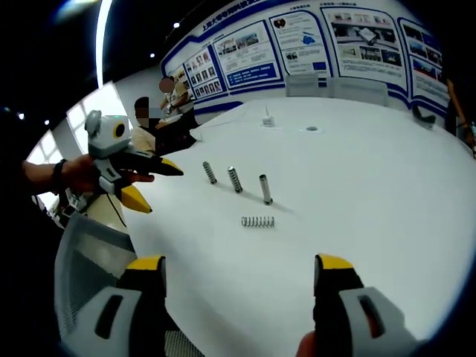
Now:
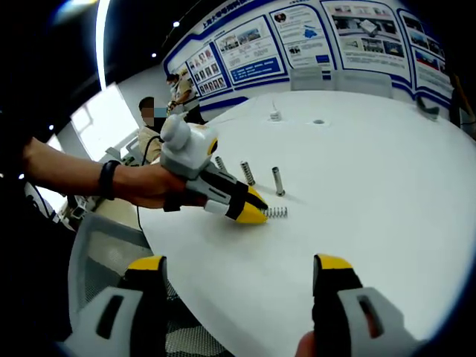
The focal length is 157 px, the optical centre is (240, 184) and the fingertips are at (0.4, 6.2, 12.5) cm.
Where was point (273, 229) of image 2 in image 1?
[259, 238]
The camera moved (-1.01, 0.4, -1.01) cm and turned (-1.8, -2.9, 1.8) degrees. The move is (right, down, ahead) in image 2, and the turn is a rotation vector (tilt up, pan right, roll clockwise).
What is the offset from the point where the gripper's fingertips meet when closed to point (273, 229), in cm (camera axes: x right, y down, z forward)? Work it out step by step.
Match in image 1: (259, 238)
Lens distortion: small
With the camera's turn undone = (259, 238) rotated by (1.8, 2.9, -1.8) degrees = (268, 232)
Parallax in x = 268 - 273 = -5 px, too small to triangulate
Depth by eye ≈ 23.3 cm
Right of the camera ≈ 5.1 cm
Down from the camera ≈ 7.1 cm
From the fingertips = (right, down, depth) - fingertips = (5.1, 7.1, 23.3) - (0.4, 6.2, 12.5) = (4.7, 0.9, 10.8) cm
Between the fingers? no
